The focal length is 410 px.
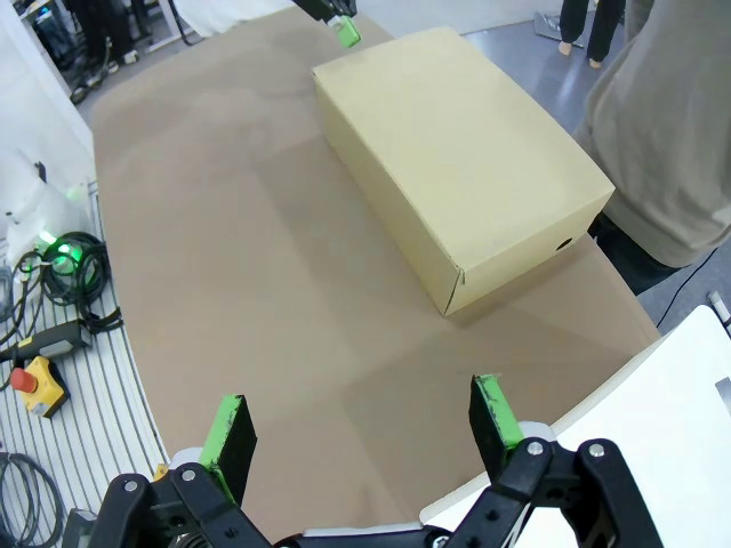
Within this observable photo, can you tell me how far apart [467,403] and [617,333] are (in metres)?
0.209

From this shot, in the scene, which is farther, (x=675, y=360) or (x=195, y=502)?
(x=675, y=360)

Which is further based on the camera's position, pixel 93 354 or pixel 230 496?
pixel 93 354

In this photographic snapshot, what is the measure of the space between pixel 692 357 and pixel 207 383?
50.5 cm

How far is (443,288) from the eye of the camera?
1.353ft

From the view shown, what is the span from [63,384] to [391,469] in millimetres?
585

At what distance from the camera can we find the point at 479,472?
38.8 cm

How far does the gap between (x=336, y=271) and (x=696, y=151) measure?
50.4cm

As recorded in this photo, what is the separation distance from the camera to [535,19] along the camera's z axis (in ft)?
7.305

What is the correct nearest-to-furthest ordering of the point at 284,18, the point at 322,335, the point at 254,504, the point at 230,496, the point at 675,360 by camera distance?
the point at 230,496 < the point at 675,360 < the point at 254,504 < the point at 322,335 < the point at 284,18

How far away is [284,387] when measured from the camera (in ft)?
1.429

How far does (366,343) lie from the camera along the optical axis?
45.3 cm

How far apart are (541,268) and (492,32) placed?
2372 mm

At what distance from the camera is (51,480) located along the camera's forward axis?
50.4 centimetres

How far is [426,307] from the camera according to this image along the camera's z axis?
0.466 meters

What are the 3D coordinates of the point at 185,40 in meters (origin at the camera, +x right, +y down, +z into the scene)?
(-1.167, -1.562, 2.170)

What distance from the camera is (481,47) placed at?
2.095 m

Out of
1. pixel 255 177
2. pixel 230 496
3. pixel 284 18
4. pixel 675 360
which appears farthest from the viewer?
pixel 284 18

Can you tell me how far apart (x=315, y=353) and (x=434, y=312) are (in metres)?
0.141

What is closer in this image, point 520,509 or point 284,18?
point 520,509

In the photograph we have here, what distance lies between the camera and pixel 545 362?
0.429 meters

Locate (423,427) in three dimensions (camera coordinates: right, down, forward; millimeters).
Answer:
(59, 152, 411)

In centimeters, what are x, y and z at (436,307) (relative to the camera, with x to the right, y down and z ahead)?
(8.0, 2.9, 46.4)
